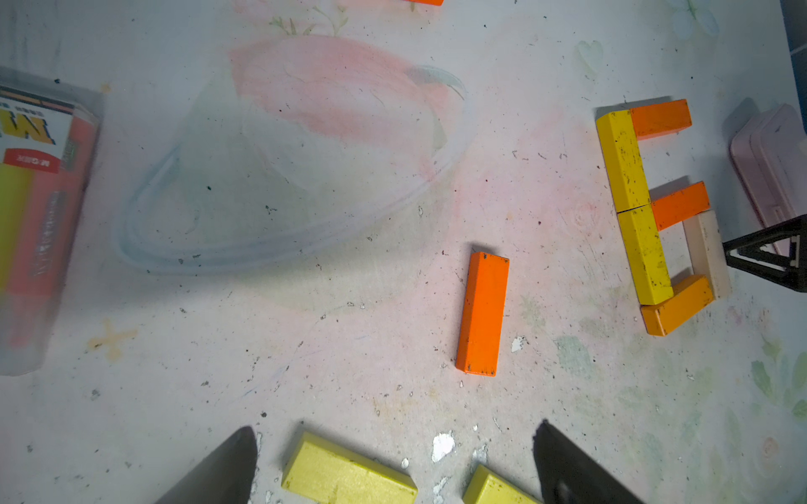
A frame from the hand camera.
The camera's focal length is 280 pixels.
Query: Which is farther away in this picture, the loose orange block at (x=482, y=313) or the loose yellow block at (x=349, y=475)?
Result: loose orange block
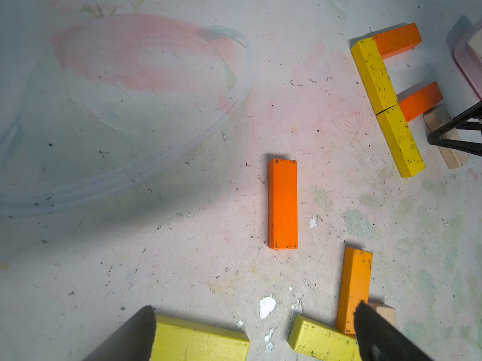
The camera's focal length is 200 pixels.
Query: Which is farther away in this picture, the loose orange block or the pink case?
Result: pink case
